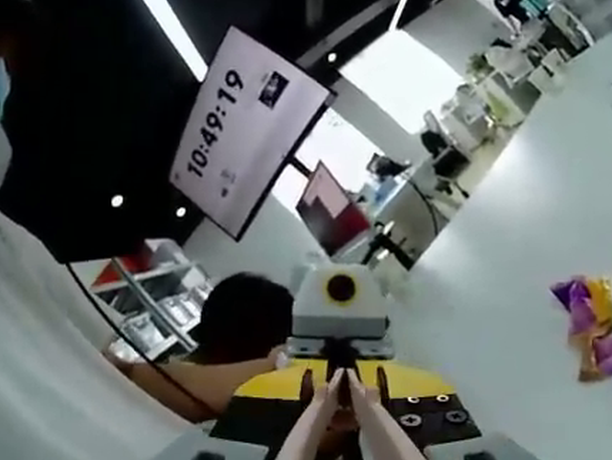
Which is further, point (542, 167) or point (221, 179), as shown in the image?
point (221, 179)

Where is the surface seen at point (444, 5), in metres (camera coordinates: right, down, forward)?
(2.435, -4.263, 4.045)

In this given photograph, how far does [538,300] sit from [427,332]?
194mm

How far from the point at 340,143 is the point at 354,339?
4714mm

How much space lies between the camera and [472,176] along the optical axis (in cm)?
332.3

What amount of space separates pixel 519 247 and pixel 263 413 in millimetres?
420

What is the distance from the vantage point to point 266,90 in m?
0.71

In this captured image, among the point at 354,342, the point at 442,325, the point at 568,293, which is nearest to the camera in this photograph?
the point at 354,342

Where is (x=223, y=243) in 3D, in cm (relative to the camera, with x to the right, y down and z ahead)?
(-126.8, 20.8, 449.2)

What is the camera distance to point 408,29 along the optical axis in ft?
14.01

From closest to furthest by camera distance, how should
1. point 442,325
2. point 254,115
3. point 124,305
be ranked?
1. point 442,325
2. point 254,115
3. point 124,305

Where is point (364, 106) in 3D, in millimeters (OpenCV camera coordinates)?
(911, -2009, 4538)

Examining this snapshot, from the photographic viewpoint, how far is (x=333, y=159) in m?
4.61

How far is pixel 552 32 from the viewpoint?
2.06 m

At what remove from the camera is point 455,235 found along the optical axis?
60.0 centimetres

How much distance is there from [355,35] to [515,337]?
516.8 centimetres

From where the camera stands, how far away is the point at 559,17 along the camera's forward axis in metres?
1.88

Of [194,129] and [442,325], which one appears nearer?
[442,325]

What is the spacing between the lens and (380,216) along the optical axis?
2.12 meters

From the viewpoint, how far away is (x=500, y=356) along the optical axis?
0.25 meters

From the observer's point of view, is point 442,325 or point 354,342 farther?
point 442,325

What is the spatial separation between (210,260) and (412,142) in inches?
144.88

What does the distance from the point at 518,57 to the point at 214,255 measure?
4.83 meters
